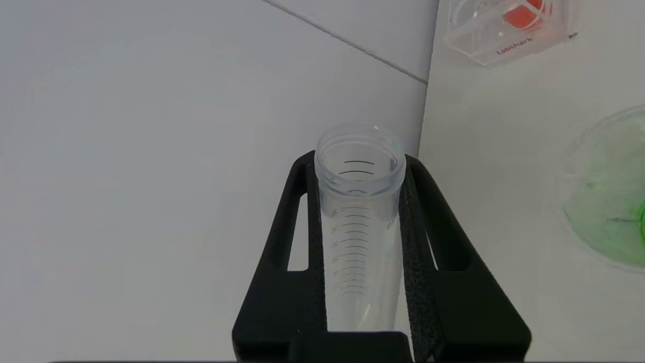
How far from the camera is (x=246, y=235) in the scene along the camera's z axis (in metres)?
0.339

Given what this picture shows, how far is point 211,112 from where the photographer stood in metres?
0.334

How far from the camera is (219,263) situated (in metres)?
0.325

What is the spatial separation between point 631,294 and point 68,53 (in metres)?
0.462

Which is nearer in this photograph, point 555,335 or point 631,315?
point 631,315

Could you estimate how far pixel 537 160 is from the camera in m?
0.317

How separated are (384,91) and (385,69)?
0.030 m

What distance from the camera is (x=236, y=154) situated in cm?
34.2

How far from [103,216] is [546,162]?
38.7cm

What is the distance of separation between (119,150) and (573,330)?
1.287 ft

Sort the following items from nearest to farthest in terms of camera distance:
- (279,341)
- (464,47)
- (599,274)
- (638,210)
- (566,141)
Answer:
(279,341) < (638,210) < (599,274) < (566,141) < (464,47)

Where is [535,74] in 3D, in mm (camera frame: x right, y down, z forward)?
(210, -105, 334)

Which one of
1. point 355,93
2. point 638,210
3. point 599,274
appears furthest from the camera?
point 355,93

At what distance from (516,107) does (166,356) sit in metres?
0.402

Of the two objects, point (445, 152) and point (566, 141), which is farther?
point (445, 152)

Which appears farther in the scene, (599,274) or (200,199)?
(200,199)

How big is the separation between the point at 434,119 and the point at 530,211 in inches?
7.04

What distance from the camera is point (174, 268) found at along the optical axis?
1.004ft

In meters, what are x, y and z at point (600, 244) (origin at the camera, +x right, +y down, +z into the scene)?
(0.194, 0.044, 0.238)

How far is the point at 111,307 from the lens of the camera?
0.281m

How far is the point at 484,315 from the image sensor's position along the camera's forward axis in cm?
6.7

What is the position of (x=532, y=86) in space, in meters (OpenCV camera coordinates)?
(0.206, -0.093, 0.334)

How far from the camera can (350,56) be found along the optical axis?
41.5 centimetres
